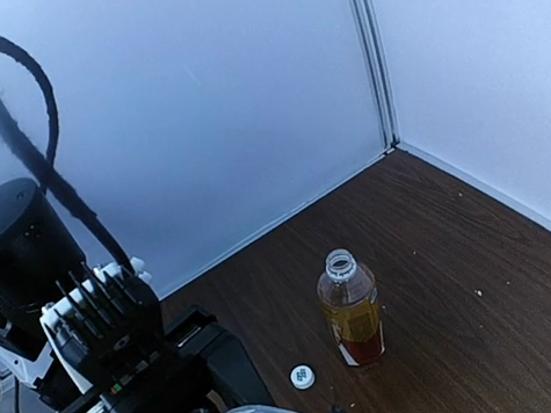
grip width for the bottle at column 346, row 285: 6 centimetres.
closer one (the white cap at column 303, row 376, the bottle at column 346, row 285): The bottle.
